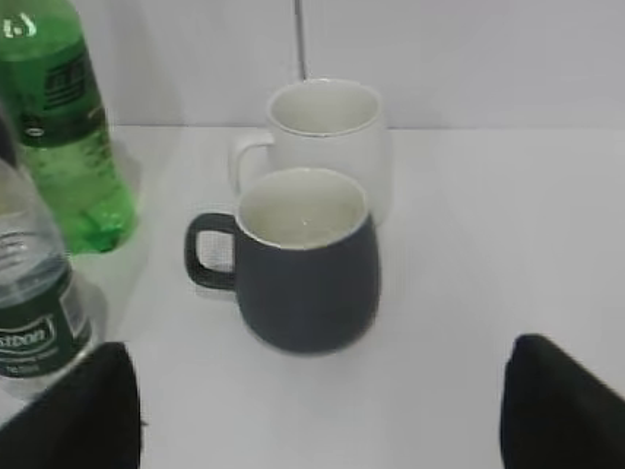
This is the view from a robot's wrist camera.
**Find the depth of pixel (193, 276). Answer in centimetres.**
44.0 cm

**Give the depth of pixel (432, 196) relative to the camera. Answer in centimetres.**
53.1 cm

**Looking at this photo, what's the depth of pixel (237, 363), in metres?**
0.415 m

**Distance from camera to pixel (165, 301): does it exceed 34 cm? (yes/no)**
yes

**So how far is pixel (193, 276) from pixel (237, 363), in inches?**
2.4 in

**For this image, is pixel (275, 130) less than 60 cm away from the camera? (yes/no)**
yes

